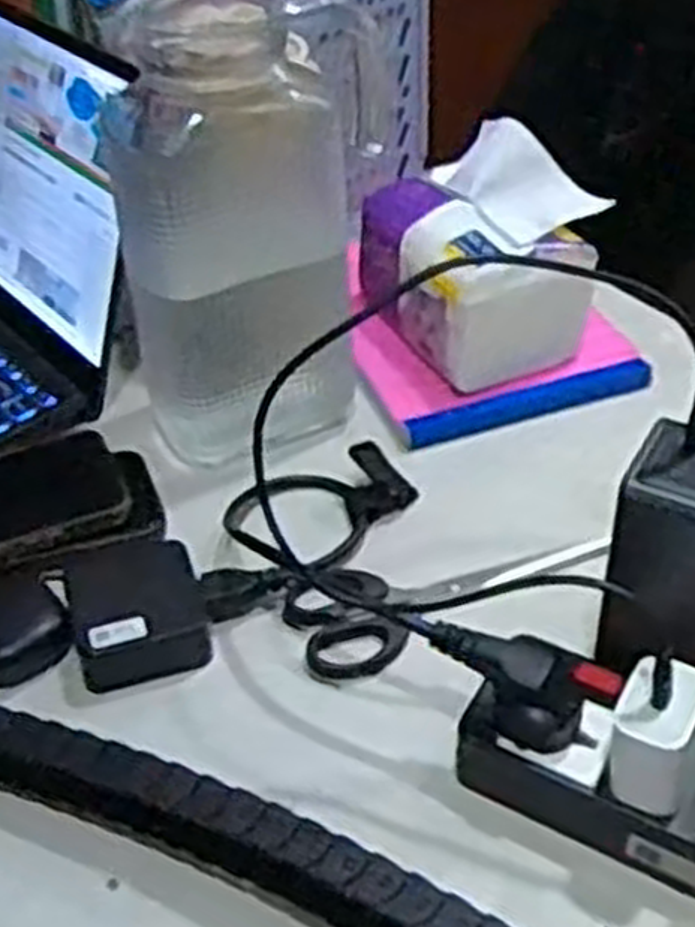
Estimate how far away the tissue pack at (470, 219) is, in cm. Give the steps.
Opposite edges: (399, 181), (574, 356)
Physical size ~ 15.3 cm
Apparent size = sqrt((574 - 399)**2 + (356 - 181)**2) = 247 px
Focal length ~ 1180 px
Distance = focal length * physical size / apparent size = 1180 * 15.3 / 247 = 73.1 cm
